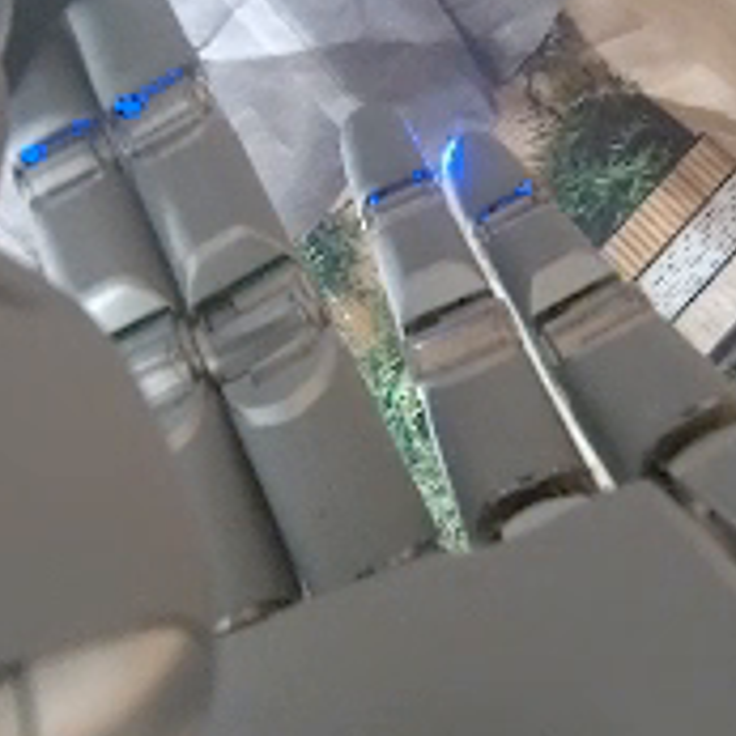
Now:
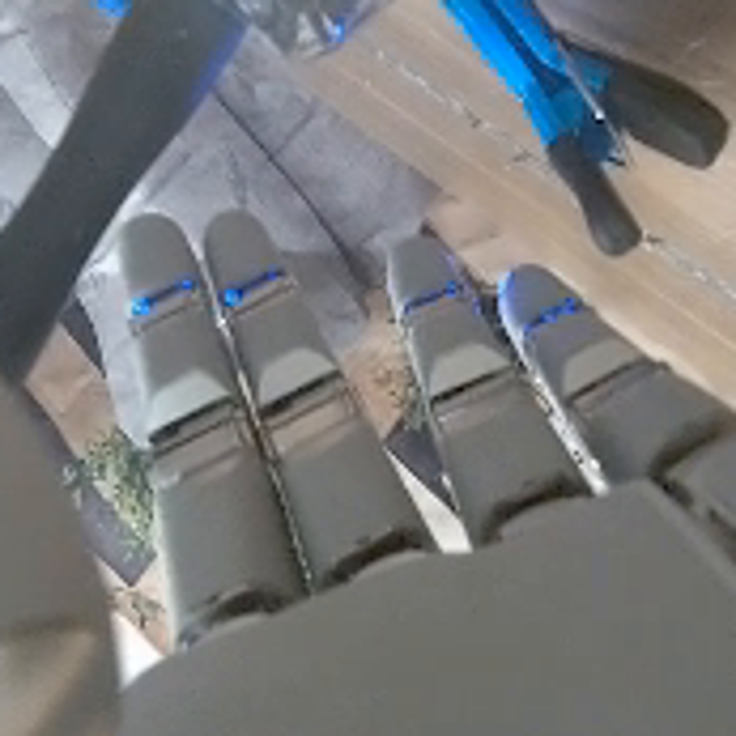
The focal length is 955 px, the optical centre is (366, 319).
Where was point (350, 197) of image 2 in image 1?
out of view
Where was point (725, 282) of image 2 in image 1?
out of view
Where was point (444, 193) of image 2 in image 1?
out of view
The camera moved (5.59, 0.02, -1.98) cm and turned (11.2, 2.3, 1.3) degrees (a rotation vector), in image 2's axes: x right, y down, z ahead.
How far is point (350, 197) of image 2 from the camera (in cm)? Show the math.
Match in image 1: out of view, so can't triangulate
Estimated depth ≈ 66.9 cm
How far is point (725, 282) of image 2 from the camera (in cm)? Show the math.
Match in image 1: out of view, so can't triangulate
Estimated depth ≈ 33.7 cm
